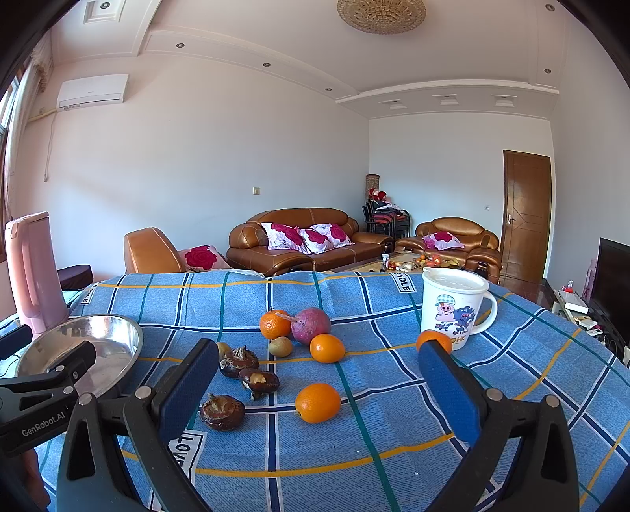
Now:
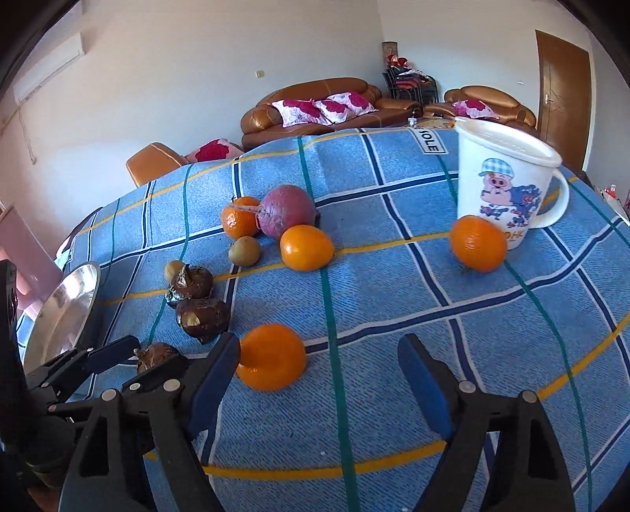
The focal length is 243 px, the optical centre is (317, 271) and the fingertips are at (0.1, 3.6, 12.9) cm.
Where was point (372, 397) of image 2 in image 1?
[381, 421]
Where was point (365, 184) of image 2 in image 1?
[360, 313]
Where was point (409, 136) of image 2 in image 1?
[391, 280]
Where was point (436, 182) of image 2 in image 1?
[407, 312]
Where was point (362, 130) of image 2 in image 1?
[359, 274]
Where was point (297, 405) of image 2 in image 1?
[334, 431]
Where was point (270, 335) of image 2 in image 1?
[322, 387]
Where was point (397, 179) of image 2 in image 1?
[381, 310]
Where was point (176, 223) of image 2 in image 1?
[212, 315]
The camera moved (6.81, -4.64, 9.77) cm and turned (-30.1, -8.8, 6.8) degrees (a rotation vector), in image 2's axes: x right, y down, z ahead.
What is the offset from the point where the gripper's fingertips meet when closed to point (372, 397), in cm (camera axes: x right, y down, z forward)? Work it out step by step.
Match in image 1: (381, 421)
Lens distortion: too large to triangulate
Estimated depth ≈ 11.4 cm
Right of the camera ≈ 2.9 cm
Down from the camera ≈ 6.7 cm
From the fingertips = (right, down, depth) - fingertips = (2.9, 6.7, 11.4) - (0.1, 3.6, 12.9) = (2.8, 3.1, -1.5) cm
Between the fingers? no
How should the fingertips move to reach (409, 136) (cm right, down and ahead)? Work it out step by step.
Match in image 1: (391, 280)
Lens distortion: too large to triangulate
Estimated depth ≈ 24.1 cm
Right of the camera ≈ 10.9 cm
Down from the camera ≈ -16.0 cm
From the fingertips = (right, down, depth) - fingertips = (10.9, -16.0, 24.1) - (0.1, 3.6, 12.9) = (10.8, -19.6, 11.2) cm
Between the fingers? no
